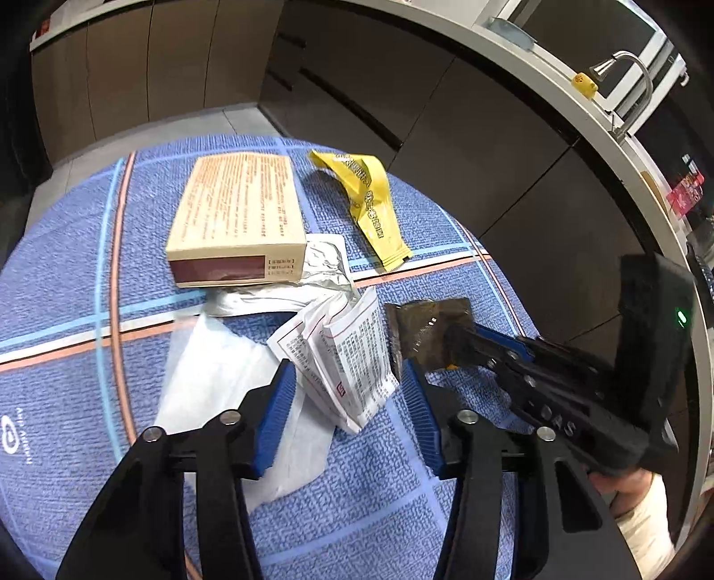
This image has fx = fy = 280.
Q: What distance is the folded printed leaflet at (343, 356) from the camera at?
A: 11.4 cm
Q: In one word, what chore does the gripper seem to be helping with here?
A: Tidying
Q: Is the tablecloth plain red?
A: No, it's blue plaid.
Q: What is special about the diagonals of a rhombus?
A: They cross at right angles and cut each other in half.
Q: Find out if the white tissue at (213, 375) is farther than 30 cm from the camera
True or false?
A: false
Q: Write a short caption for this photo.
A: Two grippers reach toward crumpled wrappers and a small box on a blue plaid tablecloth.
Q: Distance of the yellow sachet at (370, 201) from the lens?
A: 20.1 cm
Q: Could you check if the crumpled silver foil at (321, 263) is closer to the camera than 8.9 cm? True or false?
A: false
